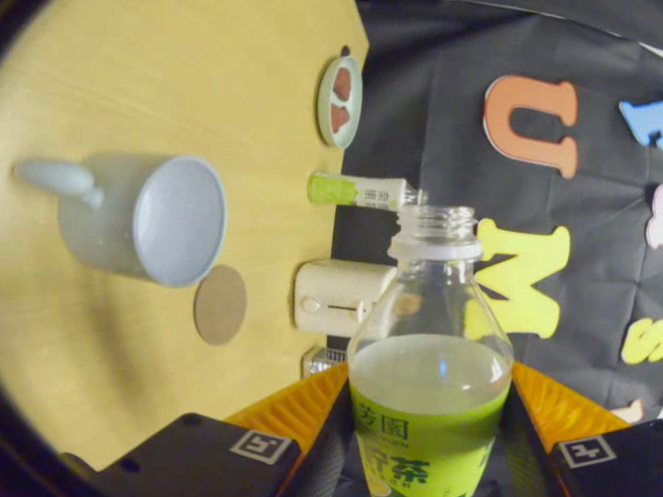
### Point to a bottle, then give the depth in inches. If something is missing from the image, reply 'None'.
(431, 308), 3.9 inches

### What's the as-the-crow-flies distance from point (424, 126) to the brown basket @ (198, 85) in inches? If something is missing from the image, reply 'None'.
None

